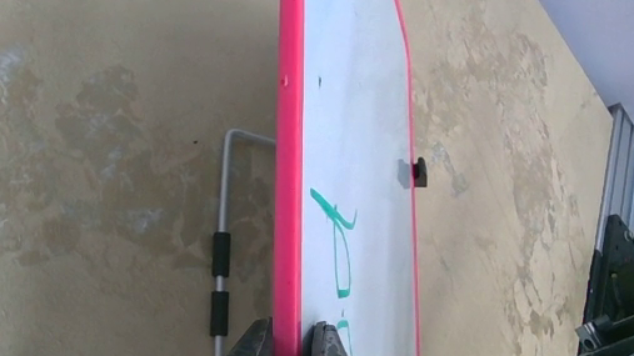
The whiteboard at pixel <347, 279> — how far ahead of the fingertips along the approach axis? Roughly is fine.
3 cm forward.

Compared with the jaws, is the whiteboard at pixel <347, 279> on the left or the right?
Easy: right.

